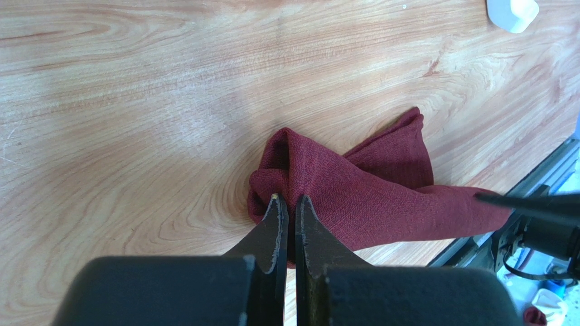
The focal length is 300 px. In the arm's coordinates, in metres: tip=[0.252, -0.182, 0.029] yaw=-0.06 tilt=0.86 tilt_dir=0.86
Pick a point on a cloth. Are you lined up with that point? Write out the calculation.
Cloth: pixel (367, 190)
Going straight down, the gripper lands at: (268, 191)
Offset right in the image ≈ 0.052 m
Offset up in the image ≈ -0.002 m
Image right, in the arm's axes = (cos(yaw), sin(yaw)) = (cos(-0.06), sin(-0.06)) = (0.998, -0.060)
Image up, in the arm's axes = (-sin(yaw), cos(yaw)) = (0.060, 0.998)
Move = offset right × image right + offset up × image up = 0.052 × (0.998, -0.060) + (-0.002) × (0.060, 0.998) = (0.052, -0.005) m
Target = tip + move = (0.252, -0.182) + (0.052, -0.005) = (0.304, -0.187) m
Distance to move = √(0.052² + (-0.005)²) = 0.052 m
Lined up (within 0.02 m)? 0.052 ≥ 0.02, so no
